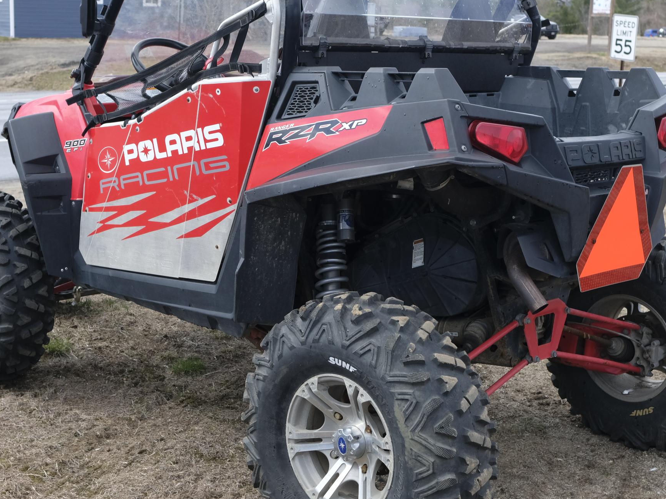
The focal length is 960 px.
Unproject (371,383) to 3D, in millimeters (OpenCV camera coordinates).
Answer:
(123, 425, 3053)

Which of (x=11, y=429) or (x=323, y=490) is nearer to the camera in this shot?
(x=323, y=490)

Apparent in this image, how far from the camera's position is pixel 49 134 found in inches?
188

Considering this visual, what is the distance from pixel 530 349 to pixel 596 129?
1062 millimetres

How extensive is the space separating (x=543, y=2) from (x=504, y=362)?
295 cm

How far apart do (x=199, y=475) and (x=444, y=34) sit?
7.01 feet

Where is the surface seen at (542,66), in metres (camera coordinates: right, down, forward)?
(0.96, -0.83, 4.36)

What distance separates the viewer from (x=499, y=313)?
3871 millimetres

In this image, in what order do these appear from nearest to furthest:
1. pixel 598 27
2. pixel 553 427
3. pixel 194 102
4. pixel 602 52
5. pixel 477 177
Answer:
1. pixel 477 177
2. pixel 194 102
3. pixel 553 427
4. pixel 602 52
5. pixel 598 27

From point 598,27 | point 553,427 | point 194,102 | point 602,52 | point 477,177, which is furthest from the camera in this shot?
point 598,27

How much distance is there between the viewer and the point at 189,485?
3913mm

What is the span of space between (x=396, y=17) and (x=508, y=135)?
1162mm

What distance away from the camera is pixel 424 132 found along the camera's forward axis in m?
3.03

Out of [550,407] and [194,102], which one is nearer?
[194,102]

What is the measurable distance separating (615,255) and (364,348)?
1.01 m

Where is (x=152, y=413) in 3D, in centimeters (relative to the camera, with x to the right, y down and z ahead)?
(-89, 81, 472)

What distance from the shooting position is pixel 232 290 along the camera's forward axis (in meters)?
3.81

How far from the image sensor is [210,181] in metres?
3.79

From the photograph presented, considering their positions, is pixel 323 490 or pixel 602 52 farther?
pixel 602 52

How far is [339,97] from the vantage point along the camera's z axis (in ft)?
11.3

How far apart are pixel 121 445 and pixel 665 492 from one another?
7.64 ft

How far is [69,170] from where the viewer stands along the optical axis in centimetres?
467

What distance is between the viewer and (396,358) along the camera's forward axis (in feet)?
9.93
